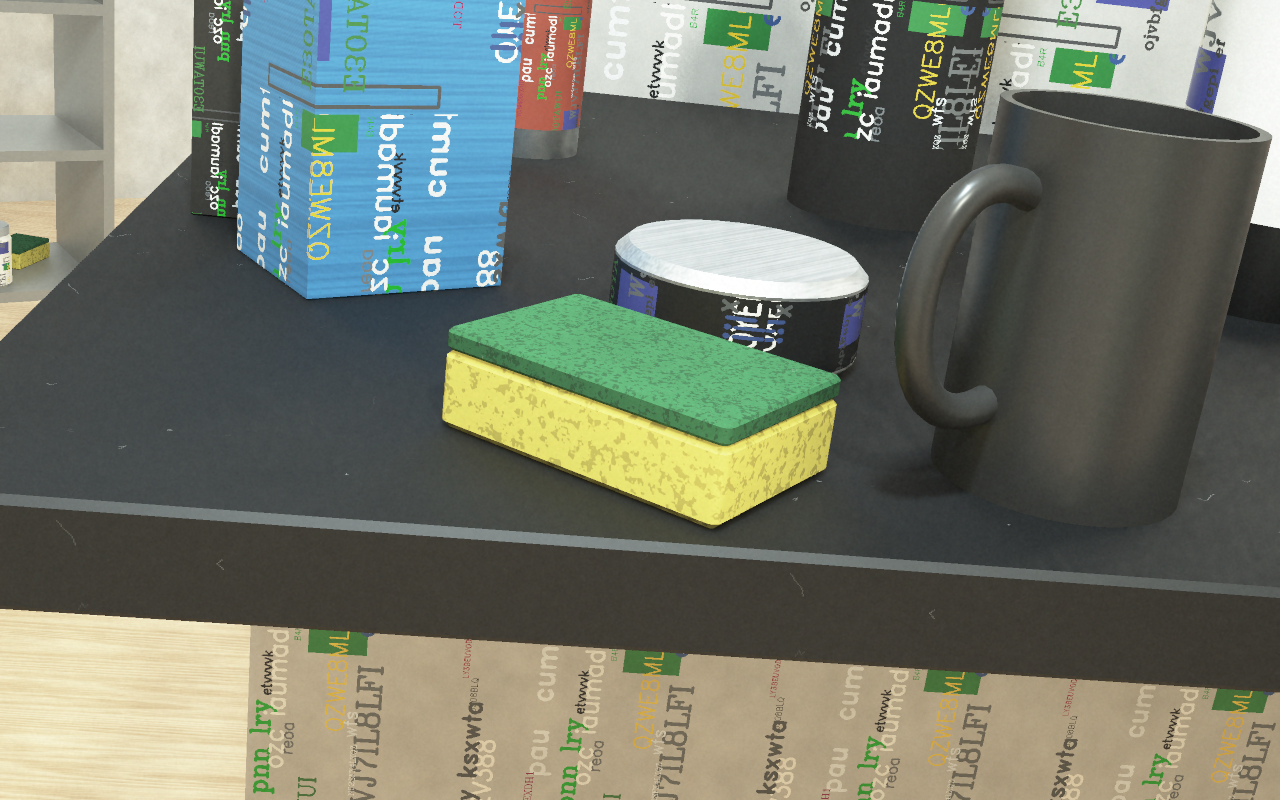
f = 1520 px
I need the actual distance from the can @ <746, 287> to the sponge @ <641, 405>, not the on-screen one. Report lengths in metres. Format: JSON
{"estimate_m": 0.102}
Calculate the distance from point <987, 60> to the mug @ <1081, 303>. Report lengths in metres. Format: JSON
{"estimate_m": 0.358}
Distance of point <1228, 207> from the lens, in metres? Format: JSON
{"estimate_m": 0.384}
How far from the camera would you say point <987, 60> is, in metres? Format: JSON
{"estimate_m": 0.717}
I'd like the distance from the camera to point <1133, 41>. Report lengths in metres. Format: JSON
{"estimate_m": 1.035}
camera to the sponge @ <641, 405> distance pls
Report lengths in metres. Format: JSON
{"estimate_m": 0.379}
